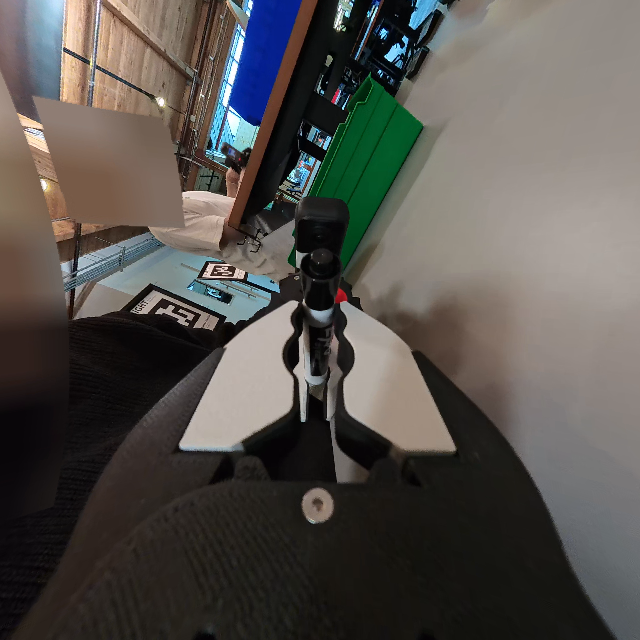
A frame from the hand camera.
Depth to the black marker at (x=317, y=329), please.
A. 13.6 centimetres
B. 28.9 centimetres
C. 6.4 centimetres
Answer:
A.
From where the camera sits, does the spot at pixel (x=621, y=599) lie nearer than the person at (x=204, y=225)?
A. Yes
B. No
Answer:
A.
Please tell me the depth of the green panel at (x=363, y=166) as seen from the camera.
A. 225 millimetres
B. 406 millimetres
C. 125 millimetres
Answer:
B.
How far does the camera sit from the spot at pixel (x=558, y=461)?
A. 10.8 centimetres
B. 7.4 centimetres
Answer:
A.
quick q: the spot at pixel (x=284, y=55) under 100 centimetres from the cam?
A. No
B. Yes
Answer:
B.
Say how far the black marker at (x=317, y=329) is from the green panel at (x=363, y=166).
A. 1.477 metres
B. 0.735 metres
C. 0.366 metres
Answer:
C.
